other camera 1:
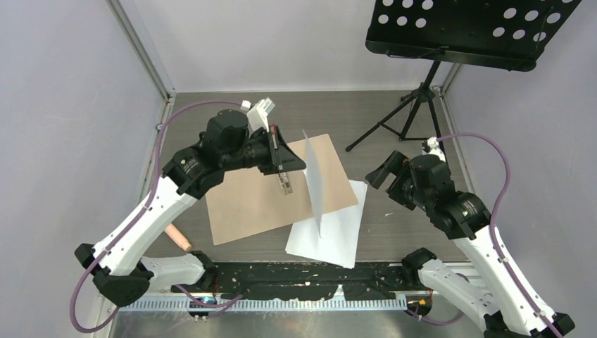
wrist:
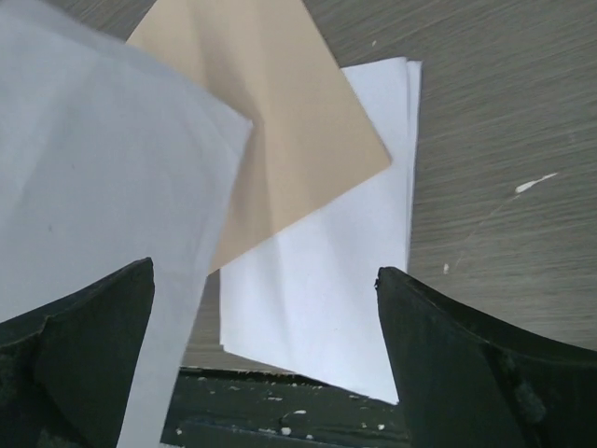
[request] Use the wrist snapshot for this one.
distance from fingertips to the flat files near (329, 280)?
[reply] 0.245 m.
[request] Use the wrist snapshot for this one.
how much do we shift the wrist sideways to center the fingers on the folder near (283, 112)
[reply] 0.015 m to the right.
